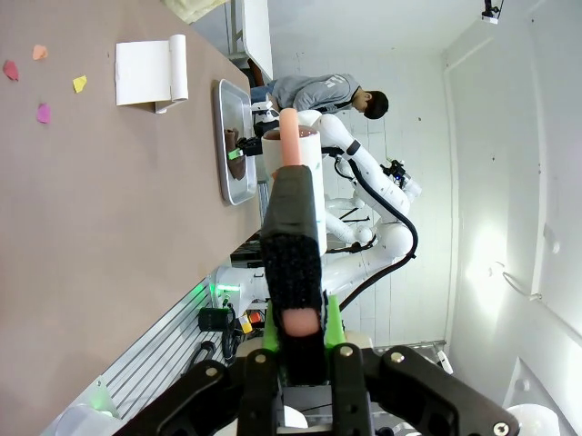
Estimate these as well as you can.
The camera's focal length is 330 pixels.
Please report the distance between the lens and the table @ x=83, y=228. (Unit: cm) 34.9 centimeters
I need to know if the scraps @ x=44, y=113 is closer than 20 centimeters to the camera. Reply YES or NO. NO
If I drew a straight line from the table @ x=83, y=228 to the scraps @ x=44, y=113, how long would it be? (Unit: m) 0.151 meters
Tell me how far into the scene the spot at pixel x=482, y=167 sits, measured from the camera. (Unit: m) 2.872 meters
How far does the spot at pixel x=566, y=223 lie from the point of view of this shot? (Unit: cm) 153.9 centimeters
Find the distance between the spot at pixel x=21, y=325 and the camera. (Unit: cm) 23.5 centimeters
